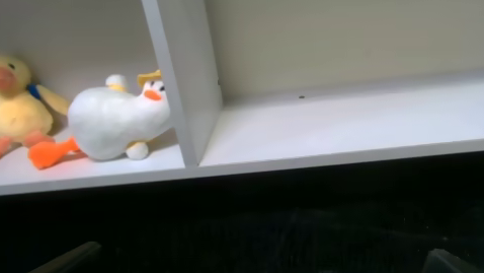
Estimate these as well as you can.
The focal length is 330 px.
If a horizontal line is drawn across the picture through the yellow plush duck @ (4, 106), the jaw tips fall below it.
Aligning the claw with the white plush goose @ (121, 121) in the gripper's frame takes 14.6 centimeters to the left and 5.6 centimeters down.
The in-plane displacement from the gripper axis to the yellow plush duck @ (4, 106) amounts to 31.7 centimeters to the left and 6.7 centimeters down.
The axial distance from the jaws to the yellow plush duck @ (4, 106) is 29.2 centimeters.
